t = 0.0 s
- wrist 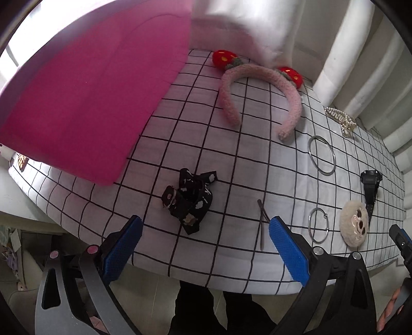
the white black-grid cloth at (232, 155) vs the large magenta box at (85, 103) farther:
The white black-grid cloth
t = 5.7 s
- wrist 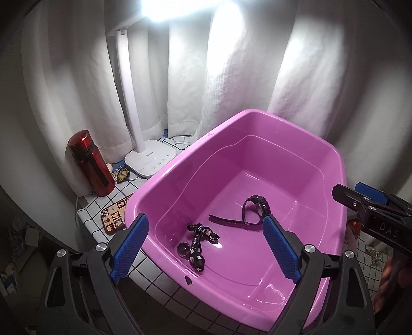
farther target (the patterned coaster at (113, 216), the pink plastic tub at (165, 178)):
The patterned coaster
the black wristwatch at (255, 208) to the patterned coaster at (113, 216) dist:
354mm
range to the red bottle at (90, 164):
303mm
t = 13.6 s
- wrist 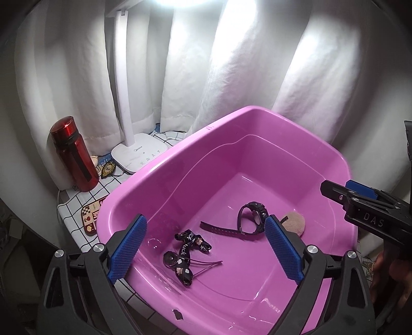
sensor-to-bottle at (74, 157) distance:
249mm
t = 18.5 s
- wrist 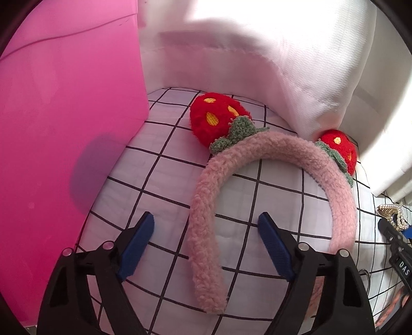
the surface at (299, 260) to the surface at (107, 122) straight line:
161mm
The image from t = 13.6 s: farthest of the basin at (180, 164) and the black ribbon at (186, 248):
The black ribbon
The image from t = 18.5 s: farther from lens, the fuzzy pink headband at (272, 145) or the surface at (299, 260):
The fuzzy pink headband at (272, 145)
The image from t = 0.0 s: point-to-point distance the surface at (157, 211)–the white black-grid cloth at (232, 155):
122mm
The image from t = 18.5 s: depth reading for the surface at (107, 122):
107mm
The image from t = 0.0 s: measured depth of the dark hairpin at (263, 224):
183mm
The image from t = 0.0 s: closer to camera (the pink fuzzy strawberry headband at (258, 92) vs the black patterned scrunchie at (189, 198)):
The black patterned scrunchie
